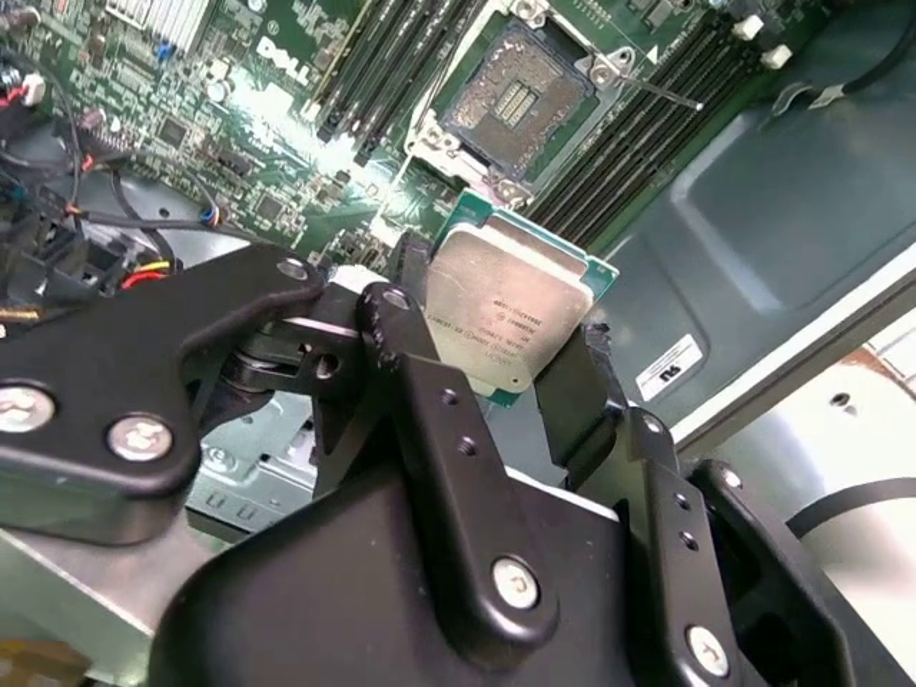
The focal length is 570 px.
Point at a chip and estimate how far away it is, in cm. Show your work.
Location: (508, 319)
Edges: (429, 262), (565, 342)
Span in pixels = √((565 - 429)² + (342 - 262)²) = 158 px
Physical span ≈ 4.3 cm
Distance = focal length · physical span / span in pixels = 570 · 4.3 / 158 = 15.5 cm
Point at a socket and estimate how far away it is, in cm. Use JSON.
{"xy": [518, 98], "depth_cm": 27.2}
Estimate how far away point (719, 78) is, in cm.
26.6
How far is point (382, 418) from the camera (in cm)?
9.0
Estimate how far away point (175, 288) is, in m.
0.09
